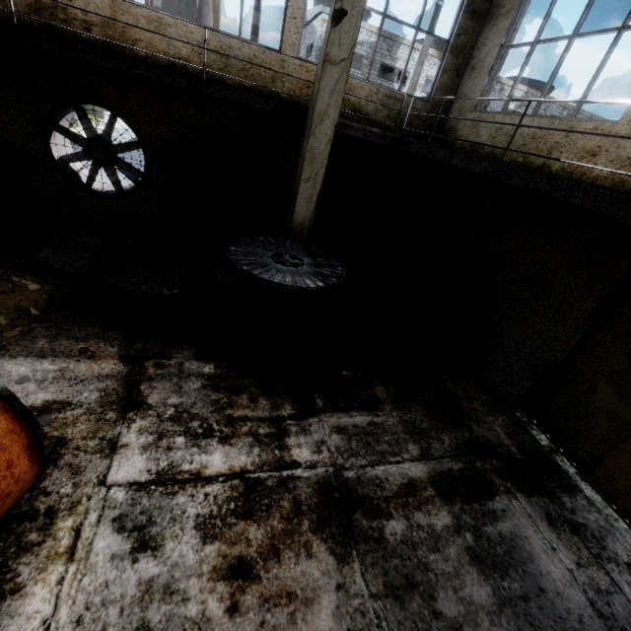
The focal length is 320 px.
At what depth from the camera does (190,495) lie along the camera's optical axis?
12.0 ft

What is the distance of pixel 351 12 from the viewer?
4812 mm

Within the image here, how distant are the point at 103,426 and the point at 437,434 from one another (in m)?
5.03

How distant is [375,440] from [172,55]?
888 centimetres

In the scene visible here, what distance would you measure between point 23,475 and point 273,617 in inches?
101

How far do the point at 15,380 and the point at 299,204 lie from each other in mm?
5285

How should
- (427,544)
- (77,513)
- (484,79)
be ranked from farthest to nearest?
(484,79) > (427,544) > (77,513)

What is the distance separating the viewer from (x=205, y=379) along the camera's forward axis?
204 inches

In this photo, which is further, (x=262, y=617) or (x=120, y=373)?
(x=120, y=373)

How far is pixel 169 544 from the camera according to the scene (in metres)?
3.24

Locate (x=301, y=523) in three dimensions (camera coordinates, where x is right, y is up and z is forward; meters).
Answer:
(-0.17, -2.44, 3.70)

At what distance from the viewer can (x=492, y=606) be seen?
11.3 ft

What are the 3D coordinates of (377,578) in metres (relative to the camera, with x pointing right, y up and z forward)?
(0.67, -2.85, 3.42)

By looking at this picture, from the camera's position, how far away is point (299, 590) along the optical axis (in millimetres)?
3180

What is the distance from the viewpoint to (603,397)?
5.17m

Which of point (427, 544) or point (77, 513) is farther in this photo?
point (427, 544)

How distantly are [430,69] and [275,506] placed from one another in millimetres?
35375

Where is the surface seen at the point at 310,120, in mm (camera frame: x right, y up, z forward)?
(-96, 3464, 5613)

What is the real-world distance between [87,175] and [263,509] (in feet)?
30.6

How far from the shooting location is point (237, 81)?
7.39 meters

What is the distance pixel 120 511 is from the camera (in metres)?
3.38

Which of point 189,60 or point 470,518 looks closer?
point 470,518

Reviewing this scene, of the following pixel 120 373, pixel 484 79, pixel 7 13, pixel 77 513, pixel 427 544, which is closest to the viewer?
pixel 77 513
